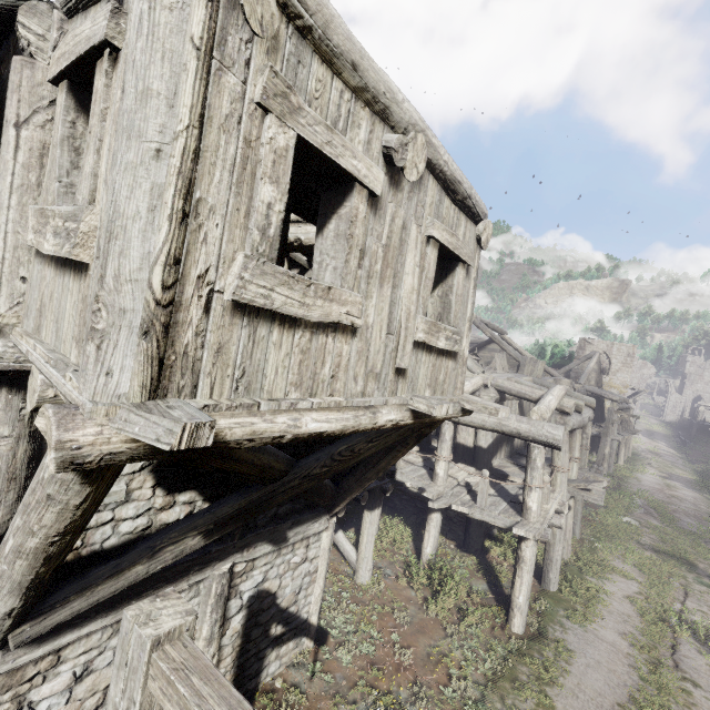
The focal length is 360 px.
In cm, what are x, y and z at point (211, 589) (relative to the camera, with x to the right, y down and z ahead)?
(-200, 327, 495)

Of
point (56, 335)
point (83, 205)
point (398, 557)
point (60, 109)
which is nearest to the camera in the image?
point (83, 205)

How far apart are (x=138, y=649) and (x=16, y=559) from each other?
119 centimetres

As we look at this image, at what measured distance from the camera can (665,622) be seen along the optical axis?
9.35 metres

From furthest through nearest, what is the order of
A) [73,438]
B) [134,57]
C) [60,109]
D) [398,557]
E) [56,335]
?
[398,557]
[60,109]
[56,335]
[134,57]
[73,438]

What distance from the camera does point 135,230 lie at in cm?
178

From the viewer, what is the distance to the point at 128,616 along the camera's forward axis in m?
1.99

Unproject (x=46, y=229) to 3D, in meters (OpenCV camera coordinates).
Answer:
(-2.21, -0.90, 2.54)

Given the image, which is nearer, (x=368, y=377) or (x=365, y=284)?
(x=365, y=284)

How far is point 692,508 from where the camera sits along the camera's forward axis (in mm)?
20125

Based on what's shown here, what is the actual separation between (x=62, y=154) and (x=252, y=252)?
1902 mm

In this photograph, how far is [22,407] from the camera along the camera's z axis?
3.11 meters

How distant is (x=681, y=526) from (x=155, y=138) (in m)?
24.1

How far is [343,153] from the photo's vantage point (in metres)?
2.78

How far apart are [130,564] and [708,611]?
15041 mm

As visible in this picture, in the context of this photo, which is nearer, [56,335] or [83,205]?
[83,205]

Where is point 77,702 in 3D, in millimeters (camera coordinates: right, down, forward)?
(-3041, 3806, 3885)

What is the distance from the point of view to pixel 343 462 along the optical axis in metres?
4.60

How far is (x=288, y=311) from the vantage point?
101 inches

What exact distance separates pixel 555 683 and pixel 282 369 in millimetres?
8789

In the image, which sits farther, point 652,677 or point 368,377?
point 652,677

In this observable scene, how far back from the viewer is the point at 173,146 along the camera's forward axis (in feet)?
6.00

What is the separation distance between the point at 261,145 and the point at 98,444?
77.4 inches
